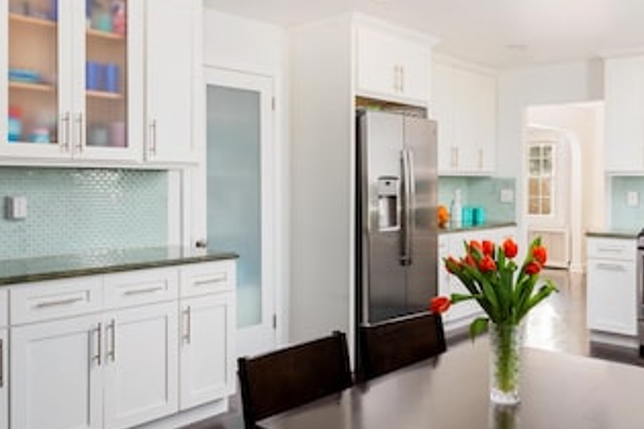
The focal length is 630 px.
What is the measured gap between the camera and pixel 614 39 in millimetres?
4902

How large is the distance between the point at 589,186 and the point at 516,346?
7974 mm

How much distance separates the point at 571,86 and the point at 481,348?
423 centimetres

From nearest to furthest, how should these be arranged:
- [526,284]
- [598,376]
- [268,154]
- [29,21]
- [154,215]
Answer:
[526,284]
[598,376]
[29,21]
[154,215]
[268,154]

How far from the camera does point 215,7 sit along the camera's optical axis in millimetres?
3981

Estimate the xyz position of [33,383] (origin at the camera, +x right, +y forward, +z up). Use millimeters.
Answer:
(-1219, 2688, -709)

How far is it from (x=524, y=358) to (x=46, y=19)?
258 cm

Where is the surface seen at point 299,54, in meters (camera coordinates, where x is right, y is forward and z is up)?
(-0.16, 4.49, 1.17)

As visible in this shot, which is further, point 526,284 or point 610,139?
point 610,139

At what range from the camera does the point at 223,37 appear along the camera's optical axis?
4.14 meters

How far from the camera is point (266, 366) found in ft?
5.82

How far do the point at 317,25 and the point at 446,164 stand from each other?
6.40ft

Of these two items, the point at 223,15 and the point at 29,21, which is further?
the point at 223,15

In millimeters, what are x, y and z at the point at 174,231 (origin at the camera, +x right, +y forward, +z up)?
(-903, 3861, -101)

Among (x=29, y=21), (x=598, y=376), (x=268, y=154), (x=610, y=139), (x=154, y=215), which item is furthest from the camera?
(x=610, y=139)

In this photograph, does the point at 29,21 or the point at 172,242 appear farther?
the point at 172,242

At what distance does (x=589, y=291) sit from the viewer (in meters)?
5.21

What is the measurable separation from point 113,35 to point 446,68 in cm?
326

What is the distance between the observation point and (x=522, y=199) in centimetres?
606

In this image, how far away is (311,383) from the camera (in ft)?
6.19

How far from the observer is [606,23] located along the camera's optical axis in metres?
4.40

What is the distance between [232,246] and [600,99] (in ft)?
12.0

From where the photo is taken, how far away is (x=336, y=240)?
4278 mm
